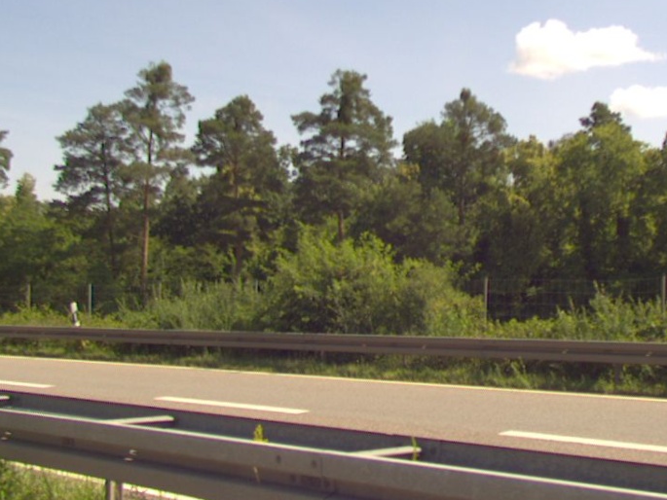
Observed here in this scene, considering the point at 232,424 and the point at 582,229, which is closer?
the point at 232,424

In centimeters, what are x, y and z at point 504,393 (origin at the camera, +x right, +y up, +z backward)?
(239, -195, -1341)

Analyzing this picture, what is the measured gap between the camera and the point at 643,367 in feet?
45.7

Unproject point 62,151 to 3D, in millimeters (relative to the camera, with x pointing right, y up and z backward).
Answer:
(-21307, 7523, -77941)

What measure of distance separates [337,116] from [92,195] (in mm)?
19813

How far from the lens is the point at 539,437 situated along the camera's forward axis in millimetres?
9481

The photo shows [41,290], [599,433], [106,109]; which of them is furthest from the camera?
[106,109]

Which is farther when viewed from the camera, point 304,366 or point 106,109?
point 106,109

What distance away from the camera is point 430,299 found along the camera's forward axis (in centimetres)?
1758

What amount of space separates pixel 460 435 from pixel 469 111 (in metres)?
57.2

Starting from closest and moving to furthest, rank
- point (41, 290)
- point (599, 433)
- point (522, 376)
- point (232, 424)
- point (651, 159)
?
point (599, 433), point (232, 424), point (522, 376), point (651, 159), point (41, 290)

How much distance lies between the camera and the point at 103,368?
20.2m

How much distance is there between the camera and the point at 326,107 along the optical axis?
74113 millimetres

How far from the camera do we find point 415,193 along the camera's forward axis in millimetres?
62540

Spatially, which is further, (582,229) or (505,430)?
(582,229)

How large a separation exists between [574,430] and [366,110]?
6430 centimetres

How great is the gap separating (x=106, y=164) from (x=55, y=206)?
16.6ft

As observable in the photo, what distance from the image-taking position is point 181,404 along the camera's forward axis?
13.2m

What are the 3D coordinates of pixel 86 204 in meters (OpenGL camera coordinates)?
(-18.73, 3.32, -74.78)

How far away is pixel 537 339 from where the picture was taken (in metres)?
15.3

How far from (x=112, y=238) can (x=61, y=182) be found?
20.6 feet

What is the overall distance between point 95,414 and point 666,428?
690 centimetres

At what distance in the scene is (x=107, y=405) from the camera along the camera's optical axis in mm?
13370
